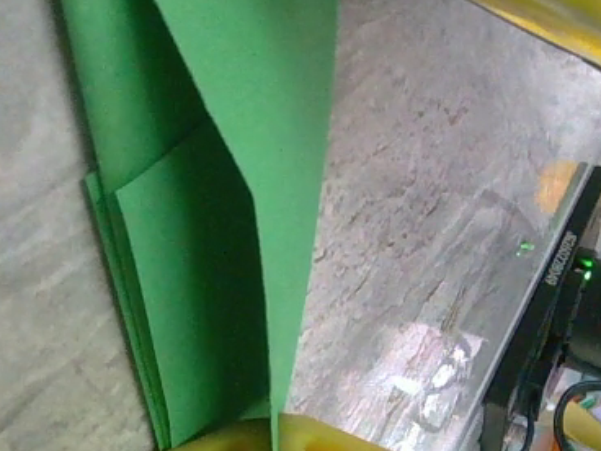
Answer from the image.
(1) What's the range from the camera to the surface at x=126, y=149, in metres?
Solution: 0.058m.
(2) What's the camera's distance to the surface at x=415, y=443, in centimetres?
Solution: 19.7cm.
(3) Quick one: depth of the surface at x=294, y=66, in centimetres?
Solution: 7.0cm.
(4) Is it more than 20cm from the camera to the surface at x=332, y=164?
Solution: No.
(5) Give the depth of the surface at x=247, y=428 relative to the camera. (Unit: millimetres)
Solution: 85mm.
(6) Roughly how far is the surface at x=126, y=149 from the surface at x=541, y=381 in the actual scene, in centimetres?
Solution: 30.0cm.
